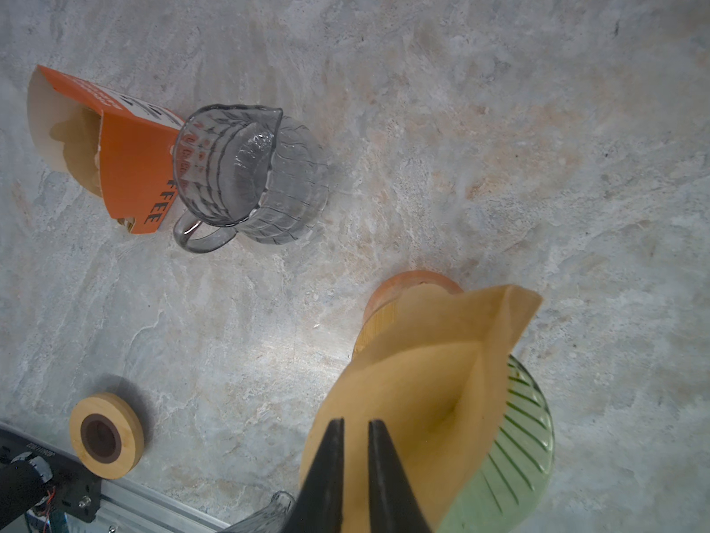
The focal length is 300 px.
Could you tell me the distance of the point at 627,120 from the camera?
232mm

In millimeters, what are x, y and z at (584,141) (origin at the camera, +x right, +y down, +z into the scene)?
(186, -95, 240)

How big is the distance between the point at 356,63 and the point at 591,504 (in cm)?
43.6

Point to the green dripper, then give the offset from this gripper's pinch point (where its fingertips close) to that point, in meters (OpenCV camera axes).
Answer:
(519, 443), offset (0.074, 0.024, 0.038)

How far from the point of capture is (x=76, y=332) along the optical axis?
1.254ft

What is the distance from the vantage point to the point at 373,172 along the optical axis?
0.28 meters

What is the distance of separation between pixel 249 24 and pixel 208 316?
0.28 m

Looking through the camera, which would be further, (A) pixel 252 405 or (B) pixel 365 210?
(A) pixel 252 405

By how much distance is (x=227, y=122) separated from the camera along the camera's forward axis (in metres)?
0.23

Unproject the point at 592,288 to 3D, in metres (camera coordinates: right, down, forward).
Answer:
(0.202, 0.018, 0.252)

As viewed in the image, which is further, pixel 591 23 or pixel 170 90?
pixel 170 90

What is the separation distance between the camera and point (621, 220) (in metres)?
0.24

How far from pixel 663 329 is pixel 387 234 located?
0.24 meters

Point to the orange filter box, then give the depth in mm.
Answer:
[132,152], 235 mm

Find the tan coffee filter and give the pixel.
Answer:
(436,369)

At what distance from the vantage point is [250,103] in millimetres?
295

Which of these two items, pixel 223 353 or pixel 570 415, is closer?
pixel 570 415

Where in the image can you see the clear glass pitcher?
(248, 176)

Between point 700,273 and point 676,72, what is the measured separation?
0.14 m

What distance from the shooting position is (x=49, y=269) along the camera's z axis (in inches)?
14.92

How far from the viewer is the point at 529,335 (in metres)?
0.27
